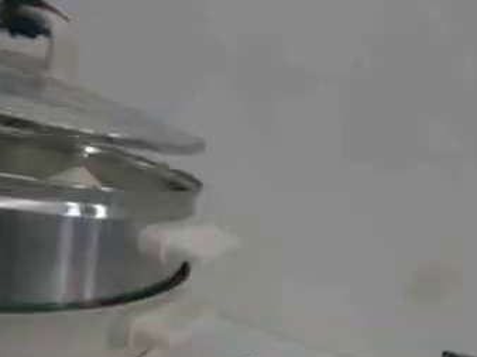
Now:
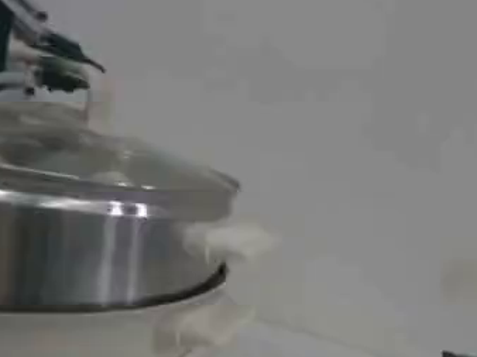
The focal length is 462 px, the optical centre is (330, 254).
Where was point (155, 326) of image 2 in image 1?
[110, 326]
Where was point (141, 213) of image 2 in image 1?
[99, 214]
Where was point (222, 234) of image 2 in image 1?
[179, 237]
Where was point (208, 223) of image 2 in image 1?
[166, 224]
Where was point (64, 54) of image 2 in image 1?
moved
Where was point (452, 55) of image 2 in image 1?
[421, 65]
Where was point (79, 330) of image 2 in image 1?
[32, 330]
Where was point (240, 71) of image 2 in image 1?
[212, 71]
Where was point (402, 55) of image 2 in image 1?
[373, 63]
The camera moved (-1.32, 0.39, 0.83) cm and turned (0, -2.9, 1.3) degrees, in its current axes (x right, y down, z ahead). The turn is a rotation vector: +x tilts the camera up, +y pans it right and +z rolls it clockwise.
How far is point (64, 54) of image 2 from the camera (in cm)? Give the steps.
Match in image 1: it moved, so can't triangulate
Depth by eye ≈ 29.4 cm
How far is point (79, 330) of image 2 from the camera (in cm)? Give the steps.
Match in image 1: (32, 330)
Lens distortion: too large to triangulate
Depth by eye ≈ 25.5 cm
